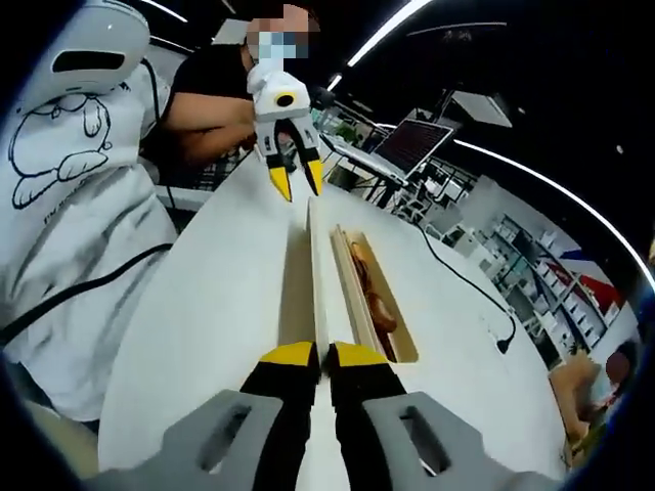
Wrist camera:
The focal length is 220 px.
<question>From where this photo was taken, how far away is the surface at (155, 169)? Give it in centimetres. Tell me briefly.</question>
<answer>In camera coordinates, the surface at (155, 169) has a depth of 41.1 centimetres.</answer>
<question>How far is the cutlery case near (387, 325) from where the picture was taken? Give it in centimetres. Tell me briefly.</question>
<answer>In camera coordinates, the cutlery case near (387, 325) has a depth of 18.9 centimetres.</answer>
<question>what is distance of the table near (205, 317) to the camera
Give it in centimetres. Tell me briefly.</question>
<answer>The estimated depth of the table near (205, 317) from the camera is 13.5 centimetres.</answer>
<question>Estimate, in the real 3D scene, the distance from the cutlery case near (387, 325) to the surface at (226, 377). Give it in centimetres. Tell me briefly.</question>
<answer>The distance separating the cutlery case near (387, 325) and the surface at (226, 377) is roughly 14.7 centimetres.</answer>
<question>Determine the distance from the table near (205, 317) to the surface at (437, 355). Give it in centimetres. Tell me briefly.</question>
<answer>Measured point to point, the table near (205, 317) and the surface at (437, 355) are 26.2 centimetres apart.</answer>
